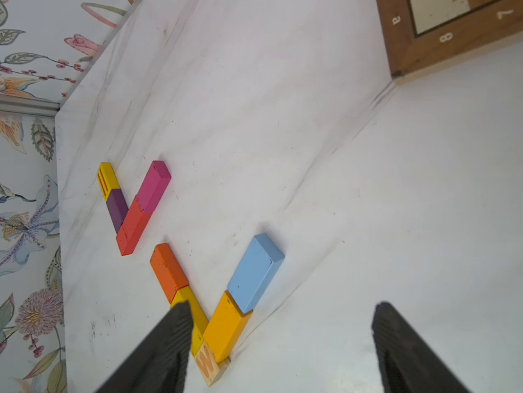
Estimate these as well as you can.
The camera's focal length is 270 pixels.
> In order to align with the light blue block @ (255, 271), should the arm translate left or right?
left
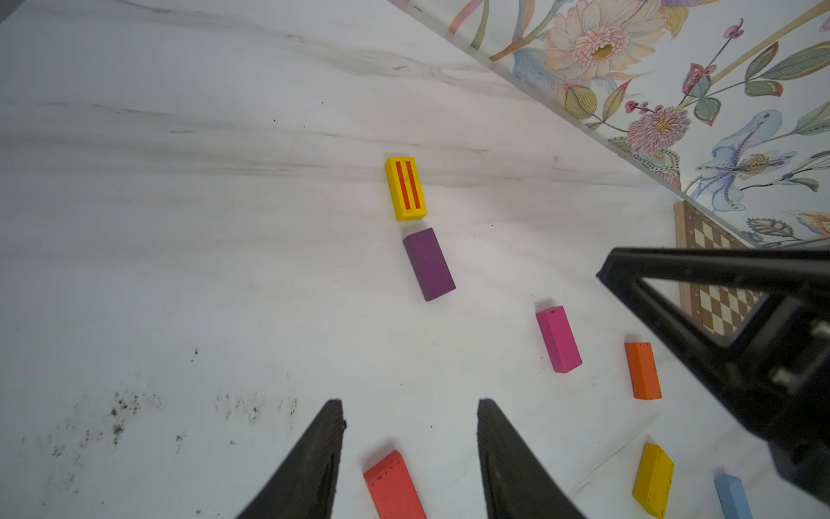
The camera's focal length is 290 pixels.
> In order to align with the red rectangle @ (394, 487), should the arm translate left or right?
left
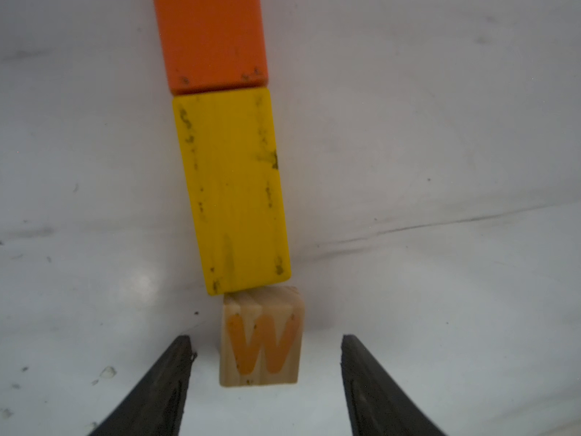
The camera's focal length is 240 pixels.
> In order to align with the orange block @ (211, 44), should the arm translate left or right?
left
